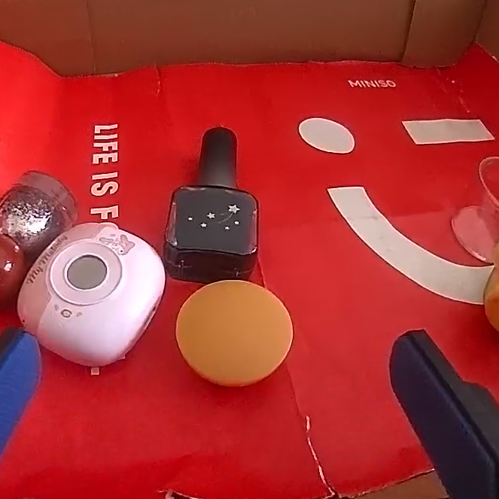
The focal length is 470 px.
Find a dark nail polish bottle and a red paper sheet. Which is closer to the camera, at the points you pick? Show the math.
Dark nail polish bottle: at (214, 219), depth ≈ 17.4 cm
Red paper sheet: at (134, 436), depth ≈ 13.6 cm
Comparison: 13.6 < 17.4
Closer to the camera: red paper sheet
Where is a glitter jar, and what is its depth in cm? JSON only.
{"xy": [38, 209], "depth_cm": 16.7}
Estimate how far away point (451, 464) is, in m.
0.072
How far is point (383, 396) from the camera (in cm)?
14.7
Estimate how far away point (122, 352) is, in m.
0.146
